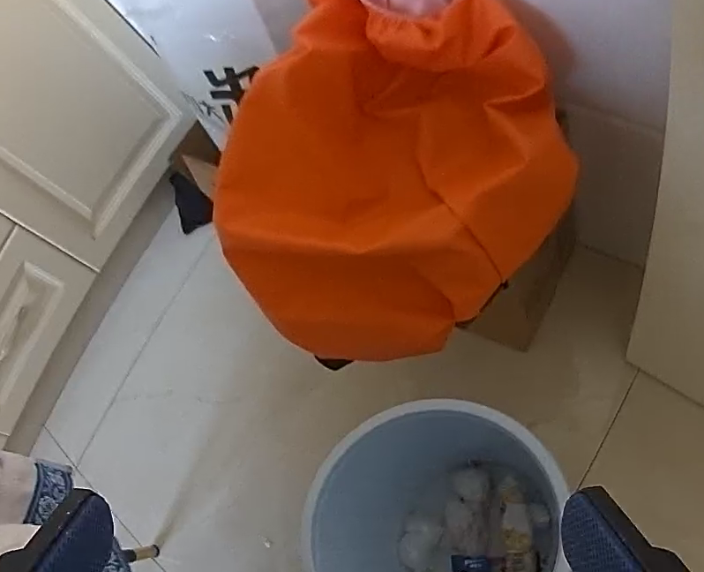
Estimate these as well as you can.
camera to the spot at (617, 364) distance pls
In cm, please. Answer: Depth: 66.9 centimeters.
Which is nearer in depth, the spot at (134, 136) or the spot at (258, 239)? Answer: Should be the spot at (258, 239).
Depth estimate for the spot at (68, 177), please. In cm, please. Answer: Around 88.9 centimeters.
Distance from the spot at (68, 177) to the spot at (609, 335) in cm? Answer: It comes to 93.1 centimeters.
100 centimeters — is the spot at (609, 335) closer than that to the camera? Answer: Yes.
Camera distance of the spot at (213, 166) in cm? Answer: Approximately 81.1 centimeters.
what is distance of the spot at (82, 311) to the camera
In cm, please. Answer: The spot at (82, 311) sits about 101.9 centimeters away.
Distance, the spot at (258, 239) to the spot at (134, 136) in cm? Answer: 65.6 centimeters or so.
